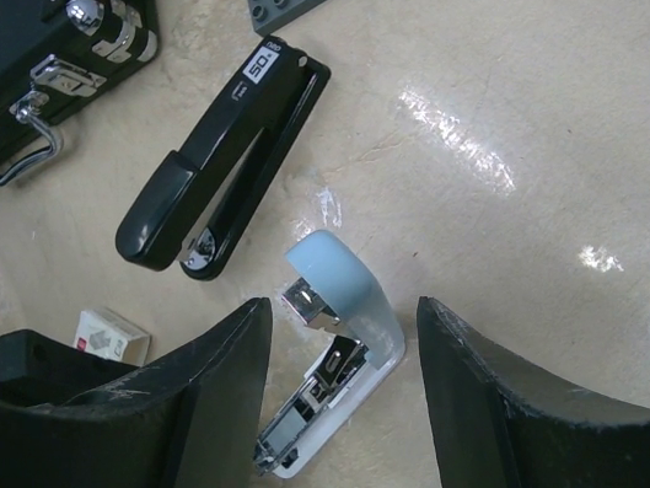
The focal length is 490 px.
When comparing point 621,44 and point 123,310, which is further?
point 123,310

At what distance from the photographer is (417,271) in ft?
0.79

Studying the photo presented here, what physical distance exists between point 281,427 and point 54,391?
104 millimetres

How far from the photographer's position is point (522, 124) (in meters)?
0.22

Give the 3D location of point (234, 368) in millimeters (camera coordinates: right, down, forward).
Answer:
(-19, 26, 102)

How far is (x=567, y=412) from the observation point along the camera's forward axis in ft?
0.20

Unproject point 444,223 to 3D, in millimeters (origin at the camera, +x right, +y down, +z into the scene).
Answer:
(59, -10, 236)

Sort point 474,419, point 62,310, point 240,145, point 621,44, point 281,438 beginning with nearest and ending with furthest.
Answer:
1. point 474,419
2. point 621,44
3. point 281,438
4. point 240,145
5. point 62,310

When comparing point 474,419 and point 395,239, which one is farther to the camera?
point 395,239

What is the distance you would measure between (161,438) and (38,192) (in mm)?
417

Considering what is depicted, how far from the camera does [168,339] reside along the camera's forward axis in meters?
0.32

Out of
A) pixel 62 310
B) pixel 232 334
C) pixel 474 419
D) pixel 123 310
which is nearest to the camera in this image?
pixel 474 419

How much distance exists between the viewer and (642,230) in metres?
0.19

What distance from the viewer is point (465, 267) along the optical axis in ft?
0.75

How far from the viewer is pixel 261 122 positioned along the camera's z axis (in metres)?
0.27

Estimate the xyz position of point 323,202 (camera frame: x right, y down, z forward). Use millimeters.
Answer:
(-1, -23, 272)

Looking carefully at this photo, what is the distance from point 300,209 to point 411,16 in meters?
0.12

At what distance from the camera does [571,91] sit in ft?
0.69

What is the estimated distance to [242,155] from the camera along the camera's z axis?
271 mm

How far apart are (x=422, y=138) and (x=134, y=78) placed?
235 mm

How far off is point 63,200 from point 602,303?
0.39 metres

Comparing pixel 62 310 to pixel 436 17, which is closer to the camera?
pixel 436 17

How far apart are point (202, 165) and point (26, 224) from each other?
252mm
